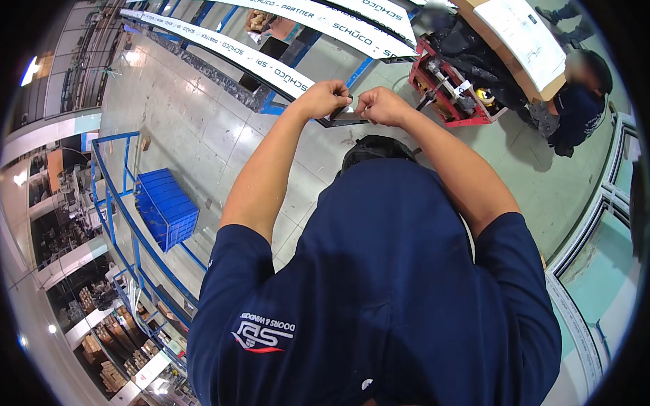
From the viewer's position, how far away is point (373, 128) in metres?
1.256

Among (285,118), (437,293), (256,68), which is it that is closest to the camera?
(437,293)

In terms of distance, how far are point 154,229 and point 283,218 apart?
5.351 ft

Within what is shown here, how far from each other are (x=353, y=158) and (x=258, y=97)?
35.7cm

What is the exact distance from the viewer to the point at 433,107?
40.24 inches

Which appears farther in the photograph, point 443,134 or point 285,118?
point 285,118

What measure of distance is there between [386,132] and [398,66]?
485mm

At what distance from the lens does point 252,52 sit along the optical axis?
484 mm

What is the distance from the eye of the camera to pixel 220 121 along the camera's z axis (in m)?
1.597

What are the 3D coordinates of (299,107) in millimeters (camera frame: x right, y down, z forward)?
(-47, -180, 370)

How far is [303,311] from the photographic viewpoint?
6.56 inches

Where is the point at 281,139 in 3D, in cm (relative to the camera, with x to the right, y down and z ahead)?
(-7.6, -11.0, 35.5)

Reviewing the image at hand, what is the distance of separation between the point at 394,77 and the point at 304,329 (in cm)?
141.4

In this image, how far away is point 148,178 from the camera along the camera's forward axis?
1.699 metres

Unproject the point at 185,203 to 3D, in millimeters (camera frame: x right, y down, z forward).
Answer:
(-1435, -8, 1844)

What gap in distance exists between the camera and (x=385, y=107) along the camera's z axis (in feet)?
1.216

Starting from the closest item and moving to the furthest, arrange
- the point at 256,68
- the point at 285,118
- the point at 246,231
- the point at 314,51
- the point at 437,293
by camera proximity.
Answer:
1. the point at 437,293
2. the point at 246,231
3. the point at 285,118
4. the point at 256,68
5. the point at 314,51

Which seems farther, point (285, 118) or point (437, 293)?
point (285, 118)

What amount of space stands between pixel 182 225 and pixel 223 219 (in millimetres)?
1971

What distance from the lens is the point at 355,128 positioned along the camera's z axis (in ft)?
4.242

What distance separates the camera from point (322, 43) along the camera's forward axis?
1.153m

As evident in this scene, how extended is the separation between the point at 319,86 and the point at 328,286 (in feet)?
1.224
